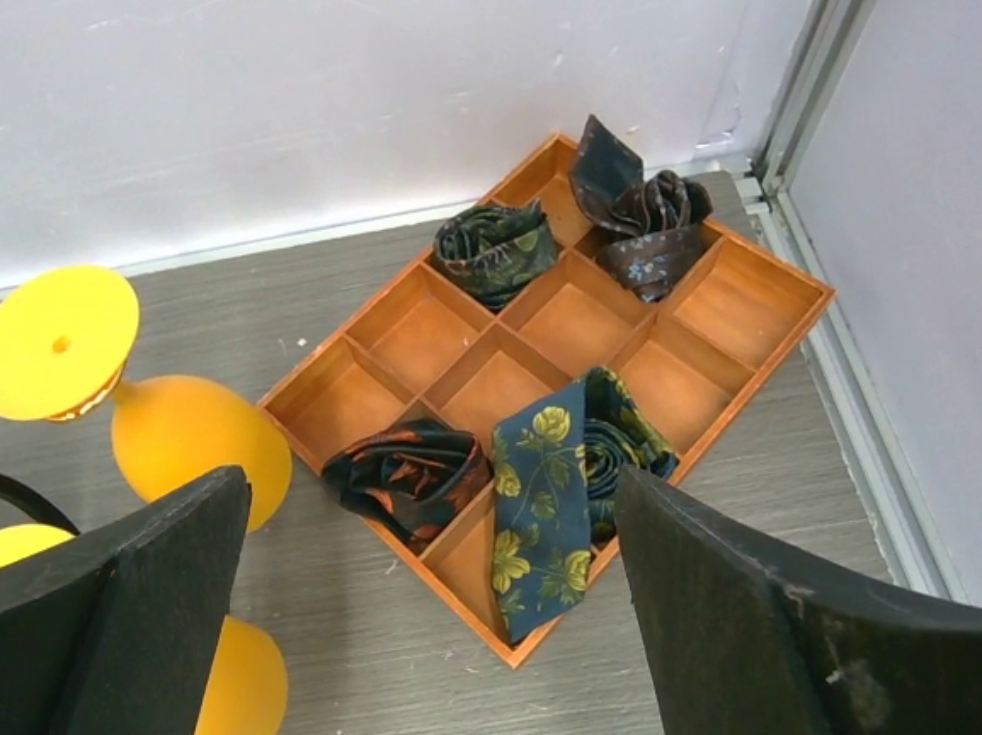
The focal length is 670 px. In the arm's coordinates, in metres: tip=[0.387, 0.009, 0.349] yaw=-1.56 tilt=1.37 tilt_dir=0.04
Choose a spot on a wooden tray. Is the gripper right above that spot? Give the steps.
Wooden tray: at (695, 353)
Spot straight below the gripper: (500, 657)
Offset right in the picture ≈ 0.151 m
Offset up in the picture ≈ 0.209 m
Picture right, in the arm's axes = (cos(yaw), sin(yaw)) = (cos(-1.56), sin(-1.56)) = (0.011, -1.000)
Picture up, in the arm's axes = (-sin(yaw), cos(yaw)) = (1.000, 0.011)
Move = offset right * picture right + offset up * picture up = 0.151 * (0.011, -1.000) + 0.209 * (1.000, 0.011) = (0.211, -0.149) m
New position = tip + move = (0.387, 0.009) + (0.211, -0.149) = (0.598, -0.140) m
Length of the move = sqrt(0.211^2 + (-0.149)^2) = 0.258 m
Lined up (within 0.02 m)? 0.258 >= 0.02, so no
